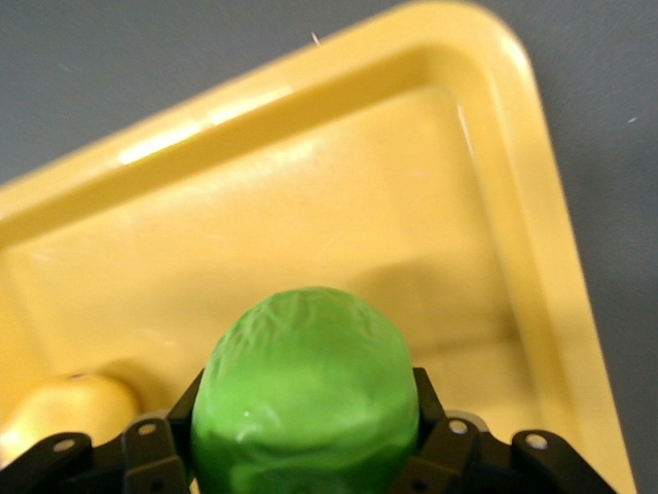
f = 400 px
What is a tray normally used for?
Holding or carrying items

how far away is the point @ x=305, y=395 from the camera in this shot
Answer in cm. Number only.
10.3

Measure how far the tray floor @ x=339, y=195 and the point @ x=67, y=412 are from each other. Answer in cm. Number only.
17.0

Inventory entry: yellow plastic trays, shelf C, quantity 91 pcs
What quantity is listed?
The listed quantity is 91 pcs.

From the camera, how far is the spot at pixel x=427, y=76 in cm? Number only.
16.2

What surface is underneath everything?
A plain dark grey surface

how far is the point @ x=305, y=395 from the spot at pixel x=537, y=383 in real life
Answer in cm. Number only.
12.7

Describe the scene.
A black gripper holds a rounded, wrinkled green object over a shiny yellow tray. Another rounded, yellowish object sits in the tray at the lower left. The tray rests on a dark grey surface.

